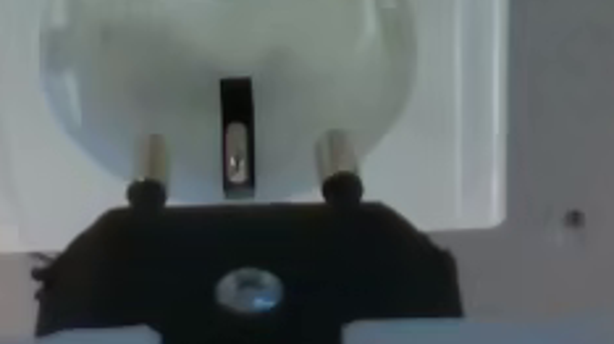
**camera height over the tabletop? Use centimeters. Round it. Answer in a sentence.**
The lens's height over the tabletop is 19 centimeters.

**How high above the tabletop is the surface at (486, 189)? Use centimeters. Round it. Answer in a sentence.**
Measured up from the tabletop, the surface at (486, 189) is at 5 centimeters.

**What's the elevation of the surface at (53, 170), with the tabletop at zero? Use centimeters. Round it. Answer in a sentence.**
Relative to the tabletop, the height of the surface at (53, 170) is 5 centimeters.

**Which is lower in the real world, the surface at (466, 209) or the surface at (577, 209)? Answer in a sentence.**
Of the surface at (466, 209) and the surface at (577, 209), the surface at (577, 209) is lower.

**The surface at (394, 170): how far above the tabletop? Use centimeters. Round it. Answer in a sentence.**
Relative to the tabletop, the height of the surface at (394, 170) is 5 centimeters.

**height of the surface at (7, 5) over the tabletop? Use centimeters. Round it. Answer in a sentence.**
Relative to the tabletop, the height of the surface at (7, 5) is 5 centimeters.

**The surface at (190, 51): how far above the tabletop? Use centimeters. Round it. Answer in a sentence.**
Relative to the tabletop, the height of the surface at (190, 51) is 3 centimeters.

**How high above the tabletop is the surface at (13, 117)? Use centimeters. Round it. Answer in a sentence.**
Measured up from the tabletop, the surface at (13, 117) is at 5 centimeters.

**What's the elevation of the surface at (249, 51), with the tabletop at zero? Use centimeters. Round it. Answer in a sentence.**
Measured up from the tabletop, the surface at (249, 51) is at 3 centimeters.

